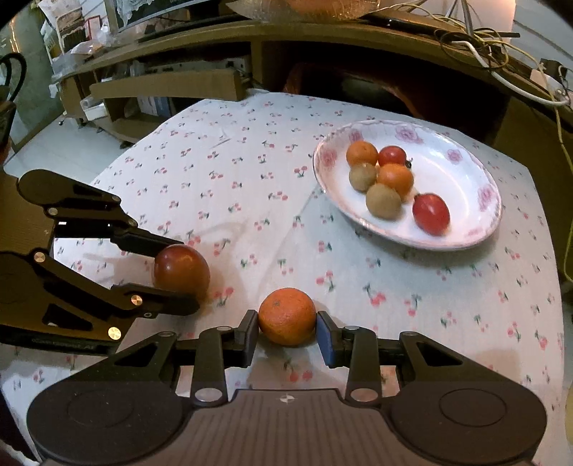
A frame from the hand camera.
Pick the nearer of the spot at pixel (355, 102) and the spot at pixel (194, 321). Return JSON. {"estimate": "spot at pixel (194, 321)"}
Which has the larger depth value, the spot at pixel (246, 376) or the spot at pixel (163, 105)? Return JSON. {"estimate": "spot at pixel (163, 105)"}
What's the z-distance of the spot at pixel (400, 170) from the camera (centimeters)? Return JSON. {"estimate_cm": 20.5}
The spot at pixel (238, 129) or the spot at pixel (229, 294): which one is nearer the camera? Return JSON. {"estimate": "spot at pixel (229, 294)"}
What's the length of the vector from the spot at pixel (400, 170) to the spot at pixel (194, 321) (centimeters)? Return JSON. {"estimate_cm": 20.4}
